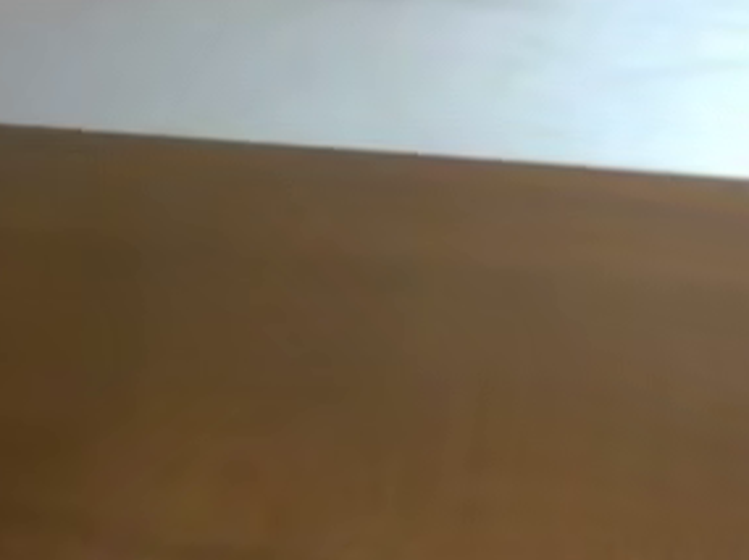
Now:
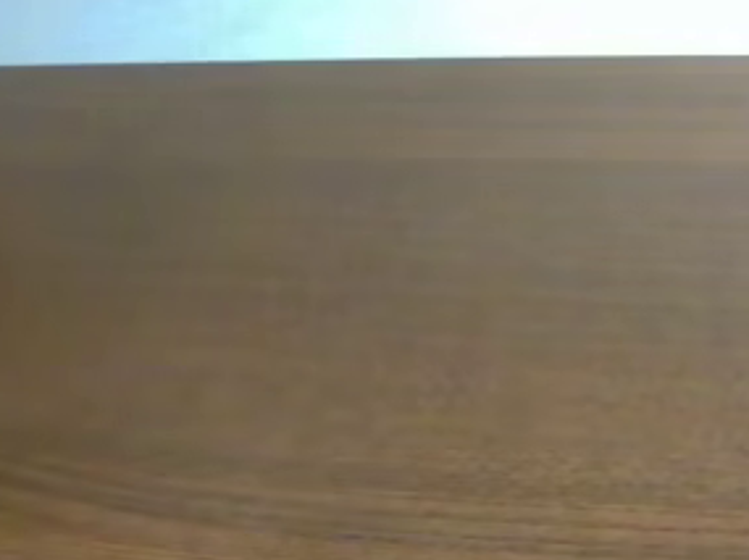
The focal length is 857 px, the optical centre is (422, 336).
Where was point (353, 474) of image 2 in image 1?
out of view
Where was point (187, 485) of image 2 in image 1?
out of view
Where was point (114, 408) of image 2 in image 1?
[91, 487]
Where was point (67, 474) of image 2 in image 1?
[42, 550]
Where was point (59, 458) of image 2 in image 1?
[35, 534]
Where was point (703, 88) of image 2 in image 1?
[662, 208]
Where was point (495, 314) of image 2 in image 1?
[458, 418]
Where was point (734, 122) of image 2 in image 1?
[689, 245]
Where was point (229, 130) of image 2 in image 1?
[216, 211]
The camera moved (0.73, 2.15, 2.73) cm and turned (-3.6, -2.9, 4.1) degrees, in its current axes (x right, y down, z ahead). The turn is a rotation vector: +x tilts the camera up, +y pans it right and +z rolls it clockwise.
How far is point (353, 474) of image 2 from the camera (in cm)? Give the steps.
Same point in image 1: out of view, so can't triangulate
Depth by eye ≈ 31.5 cm
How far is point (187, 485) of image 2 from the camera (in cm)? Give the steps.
Same point in image 1: out of view, so can't triangulate
Depth by eye ≈ 31.9 cm
